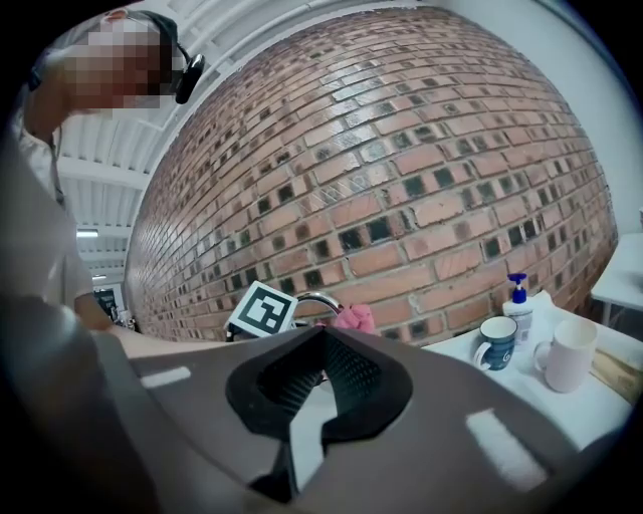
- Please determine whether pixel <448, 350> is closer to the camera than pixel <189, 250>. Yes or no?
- yes
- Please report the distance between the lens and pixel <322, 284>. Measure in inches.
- 14 inches
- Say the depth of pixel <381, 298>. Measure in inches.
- 13 inches
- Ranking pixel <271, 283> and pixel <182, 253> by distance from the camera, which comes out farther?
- pixel <182, 253>
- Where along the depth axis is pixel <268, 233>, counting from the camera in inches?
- 16 inches
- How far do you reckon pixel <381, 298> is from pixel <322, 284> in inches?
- 6 inches
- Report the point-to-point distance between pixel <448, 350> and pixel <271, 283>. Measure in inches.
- 19 inches
